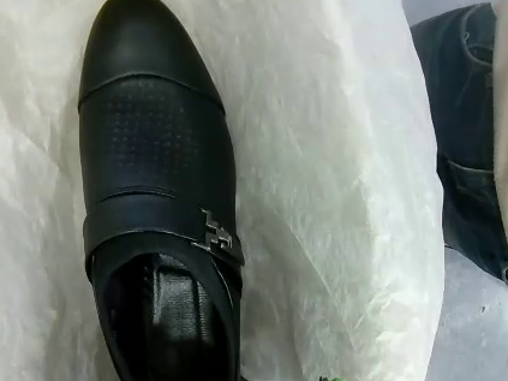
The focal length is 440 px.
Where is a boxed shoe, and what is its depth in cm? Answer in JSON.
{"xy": [160, 231], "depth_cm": 20.4}
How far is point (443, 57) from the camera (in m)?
0.40
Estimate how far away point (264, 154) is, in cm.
23.7
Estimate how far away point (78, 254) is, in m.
0.29
